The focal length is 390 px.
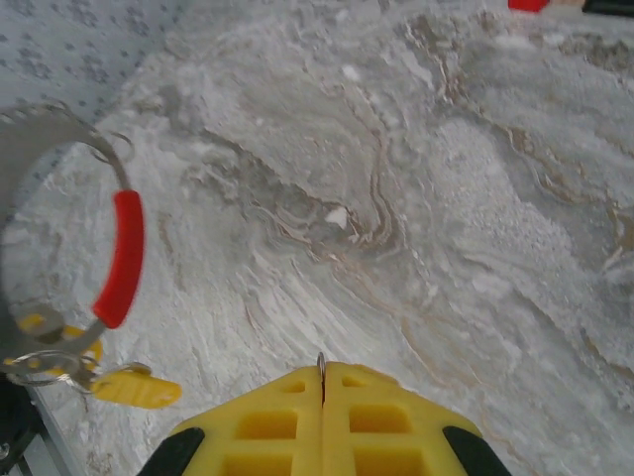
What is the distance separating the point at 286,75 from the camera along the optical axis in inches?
18.12

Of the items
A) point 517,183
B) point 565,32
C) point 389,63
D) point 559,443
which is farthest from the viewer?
point 389,63

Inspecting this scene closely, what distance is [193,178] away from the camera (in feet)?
1.456

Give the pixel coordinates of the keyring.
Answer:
(120,260)

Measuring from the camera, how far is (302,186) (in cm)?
36.5

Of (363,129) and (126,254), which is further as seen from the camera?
(363,129)

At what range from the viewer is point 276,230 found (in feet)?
1.161

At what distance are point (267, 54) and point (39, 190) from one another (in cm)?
41.9

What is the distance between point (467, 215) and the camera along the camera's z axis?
282 millimetres

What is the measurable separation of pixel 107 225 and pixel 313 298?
1.031 feet

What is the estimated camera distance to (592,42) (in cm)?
30.4

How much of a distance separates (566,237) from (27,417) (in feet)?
1.609

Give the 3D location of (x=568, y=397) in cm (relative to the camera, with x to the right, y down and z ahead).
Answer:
(13.6, 8.7, 20.9)

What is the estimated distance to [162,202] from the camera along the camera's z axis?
0.448m

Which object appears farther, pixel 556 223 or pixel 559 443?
pixel 556 223

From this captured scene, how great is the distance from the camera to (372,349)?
0.266m

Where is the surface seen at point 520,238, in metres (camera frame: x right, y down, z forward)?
(0.136, 0.000, 0.258)

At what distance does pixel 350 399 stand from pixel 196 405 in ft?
0.894
